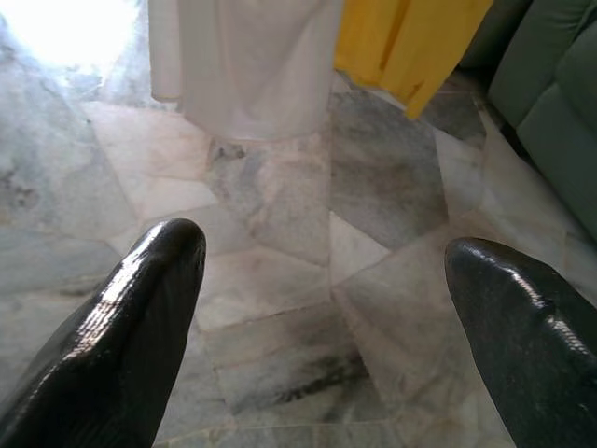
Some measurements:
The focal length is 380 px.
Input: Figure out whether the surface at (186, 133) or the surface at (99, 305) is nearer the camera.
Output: The surface at (99, 305)
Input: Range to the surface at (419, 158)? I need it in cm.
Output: 104.4 cm
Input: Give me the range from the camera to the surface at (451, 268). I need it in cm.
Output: 9.9 cm
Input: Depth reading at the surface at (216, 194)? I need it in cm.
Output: 87.9 cm
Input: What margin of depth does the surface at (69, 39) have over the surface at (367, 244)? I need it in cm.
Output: 17.7 cm
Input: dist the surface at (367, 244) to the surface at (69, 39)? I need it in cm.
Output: 100.3 cm
